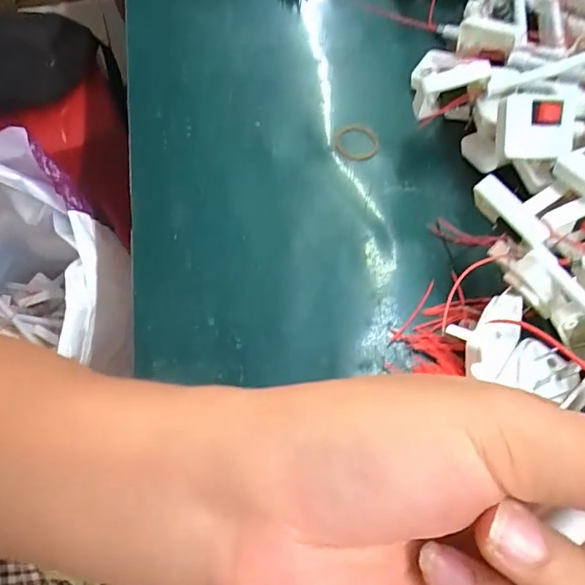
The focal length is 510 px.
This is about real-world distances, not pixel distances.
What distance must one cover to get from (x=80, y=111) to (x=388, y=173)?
1.458 feet

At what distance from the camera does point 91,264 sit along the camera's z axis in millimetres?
450

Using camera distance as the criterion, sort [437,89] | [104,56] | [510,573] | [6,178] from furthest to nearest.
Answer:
[104,56], [6,178], [437,89], [510,573]

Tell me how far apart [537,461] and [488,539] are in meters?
0.020

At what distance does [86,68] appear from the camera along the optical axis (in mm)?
736

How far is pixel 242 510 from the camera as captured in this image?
0.116 meters

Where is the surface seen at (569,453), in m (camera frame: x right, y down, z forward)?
(0.058, 0.034, 0.107)

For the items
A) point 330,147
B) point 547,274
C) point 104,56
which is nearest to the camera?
point 547,274

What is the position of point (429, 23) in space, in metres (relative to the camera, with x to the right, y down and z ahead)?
(0.116, -0.228, 0.429)

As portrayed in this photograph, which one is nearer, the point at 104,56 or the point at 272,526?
the point at 272,526

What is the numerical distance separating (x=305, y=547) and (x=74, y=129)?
664 millimetres

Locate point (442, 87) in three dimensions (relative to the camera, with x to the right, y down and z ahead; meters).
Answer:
(0.098, -0.134, 0.330)

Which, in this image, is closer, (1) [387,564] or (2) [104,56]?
(1) [387,564]

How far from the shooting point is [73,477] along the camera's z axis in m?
0.147

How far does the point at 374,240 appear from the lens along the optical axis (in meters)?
0.336

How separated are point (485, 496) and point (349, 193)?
255mm

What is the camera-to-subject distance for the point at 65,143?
0.672 m

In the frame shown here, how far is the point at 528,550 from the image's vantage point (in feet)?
0.358

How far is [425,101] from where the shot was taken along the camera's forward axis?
13.36 inches

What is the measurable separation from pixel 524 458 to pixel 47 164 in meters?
0.497

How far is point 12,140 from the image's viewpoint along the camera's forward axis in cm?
50.3

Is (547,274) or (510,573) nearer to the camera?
(510,573)
